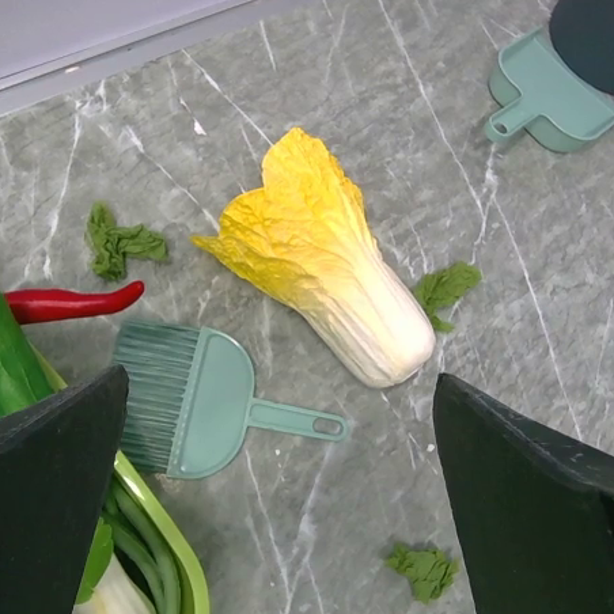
- How far sideways must you move the gripper to be aligned with the teal brush @ (190, 405)? Give it in cm. Reply in plain English.
- Something like 8.1 cm left.
- Is the teal brush @ (190, 405) still farther away than 19 cm along the line the tool tip is pointing? Write 1 for yes and 0 for no.
- 0
